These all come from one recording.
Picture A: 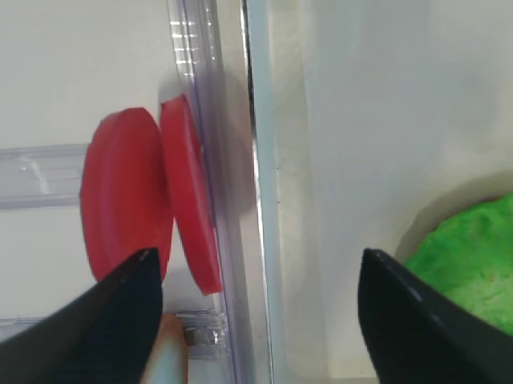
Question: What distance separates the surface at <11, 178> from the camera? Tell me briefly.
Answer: Depth: 218 mm.

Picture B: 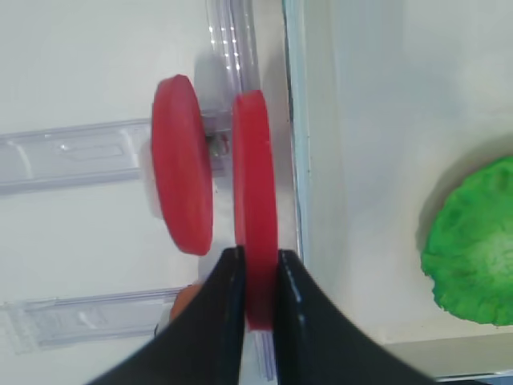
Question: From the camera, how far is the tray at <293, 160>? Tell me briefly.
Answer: It's roughly 227 mm from the lens.

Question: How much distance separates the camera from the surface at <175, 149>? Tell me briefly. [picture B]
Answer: About 143 mm from the camera.

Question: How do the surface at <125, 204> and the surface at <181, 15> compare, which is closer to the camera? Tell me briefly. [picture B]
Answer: It's the surface at <181, 15>.

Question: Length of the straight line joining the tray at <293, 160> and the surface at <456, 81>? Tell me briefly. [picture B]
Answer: Roughly 96 mm in a straight line.

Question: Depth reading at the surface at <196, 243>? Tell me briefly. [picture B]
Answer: Looks like 159 mm.

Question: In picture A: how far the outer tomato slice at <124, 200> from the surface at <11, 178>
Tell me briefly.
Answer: approx 119 mm

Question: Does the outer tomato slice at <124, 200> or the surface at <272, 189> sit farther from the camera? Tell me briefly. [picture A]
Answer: That would be the surface at <272, 189>.

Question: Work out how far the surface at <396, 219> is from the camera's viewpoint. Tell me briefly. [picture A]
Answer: Roughly 218 mm from the viewpoint.

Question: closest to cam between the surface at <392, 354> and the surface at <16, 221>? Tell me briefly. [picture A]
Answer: The closer one is the surface at <392, 354>.

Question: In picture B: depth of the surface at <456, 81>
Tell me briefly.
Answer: Maybe 209 mm.

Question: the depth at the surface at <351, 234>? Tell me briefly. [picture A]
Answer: That's 224 mm.

